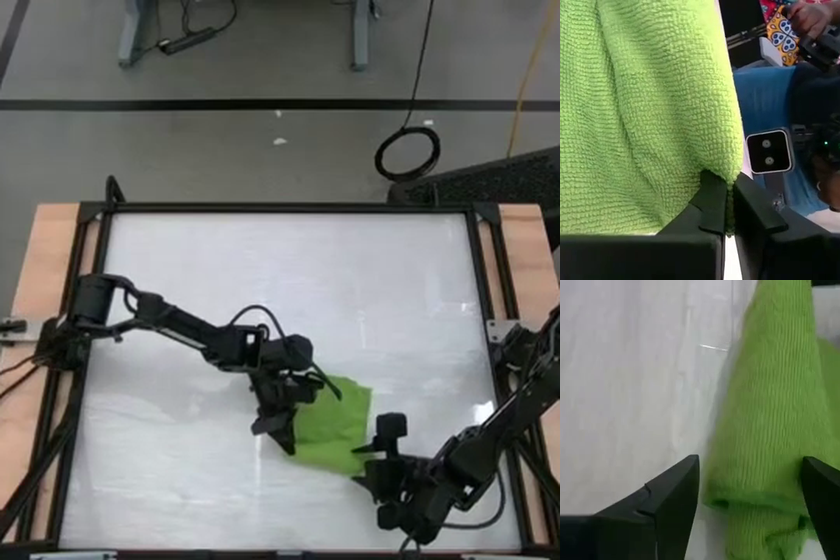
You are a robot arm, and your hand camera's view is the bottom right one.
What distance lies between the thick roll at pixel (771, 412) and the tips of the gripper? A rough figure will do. 3 cm
